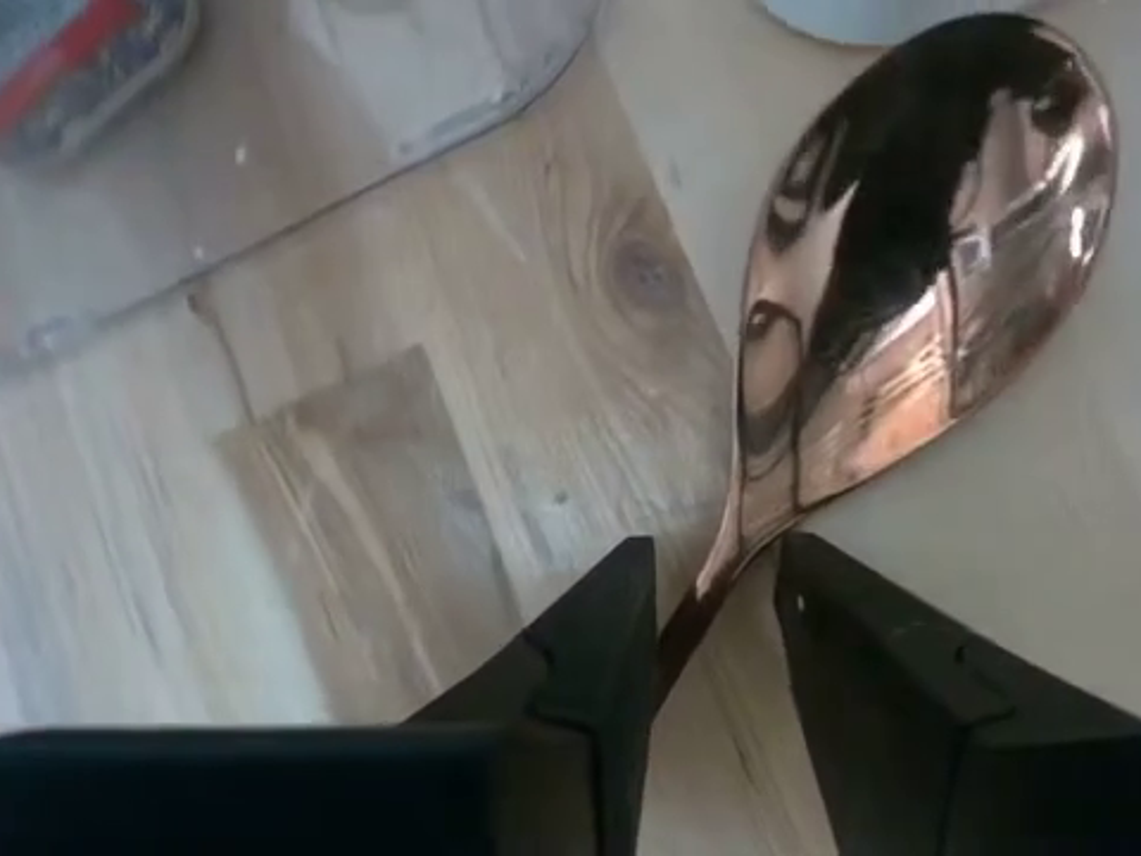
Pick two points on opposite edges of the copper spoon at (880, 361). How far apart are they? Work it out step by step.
Physical size ≈ 3.2 cm
Endpoints: (752, 248), (950, 424)
Size in the image = √((950 − 752)² + (424 − 248)²) = 265 px
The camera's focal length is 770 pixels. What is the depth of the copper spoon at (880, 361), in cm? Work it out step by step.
Distance from the camera = focal length × physical size ÷ size in the image = 770 × 3.2 ÷ 265 = 9.3 cm
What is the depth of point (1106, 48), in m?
0.098
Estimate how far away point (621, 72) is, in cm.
10.8
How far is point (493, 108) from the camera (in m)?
0.112
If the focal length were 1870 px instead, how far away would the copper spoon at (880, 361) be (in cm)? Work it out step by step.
Distance from the camera = focal length × physical size ÷ size in the image = 1870 × 3.2 ÷ 265 = 22.6 cm
